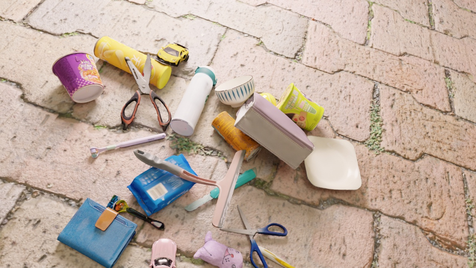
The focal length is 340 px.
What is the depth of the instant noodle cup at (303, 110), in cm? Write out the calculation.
Opposite edges: (283, 93), (319, 122)
True span across the line of sight ~ 13.5 cm
Span in the image = sqrt((319 - 283)**2 + (122 - 93)**2) = 46 px
Distance from the camera = focal length * true span / span in the image = 340 * 13.5 / 46 = 99.8 cm
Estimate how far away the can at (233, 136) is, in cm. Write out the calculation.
Opposite edges: (216, 116), (255, 155)
True span across the line of sight ~ 15.0 cm
Span in the image = sqrt((255 - 216)**2 + (155 - 116)**2) = 55 px
Distance from the camera = focal length * true span / span in the image = 340 * 15.0 / 55 = 92.7 cm
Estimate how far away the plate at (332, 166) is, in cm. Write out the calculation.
Opposite edges: (304, 162), (358, 163)
True span across the line of sight ~ 15.0 cm
Span in the image = sqrt((358 - 304)**2 + (163 - 162)**2) = 54 px
Distance from the camera = focal length * true span / span in the image = 340 * 15.0 / 54 = 94.4 cm
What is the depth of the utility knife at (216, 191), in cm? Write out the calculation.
Opposite edges: (185, 210), (256, 171)
True span across the line of sight ~ 20.4 cm
Span in the image = sqrt((256 - 185)**2 + (210 - 171)**2) = 81 px
Distance from the camera = focal length * true span / span in the image = 340 * 20.4 / 81 = 85.6 cm
